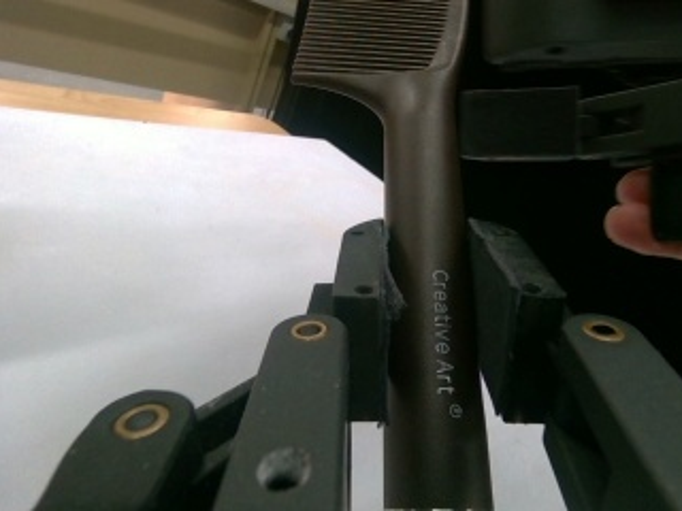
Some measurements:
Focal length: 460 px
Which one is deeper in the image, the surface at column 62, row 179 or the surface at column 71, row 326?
The surface at column 62, row 179
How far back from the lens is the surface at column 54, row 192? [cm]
24.6 centimeters
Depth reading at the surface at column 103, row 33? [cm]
141.8 centimeters
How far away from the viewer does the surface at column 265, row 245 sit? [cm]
27.9 centimeters
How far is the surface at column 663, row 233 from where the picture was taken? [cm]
13.9 centimeters
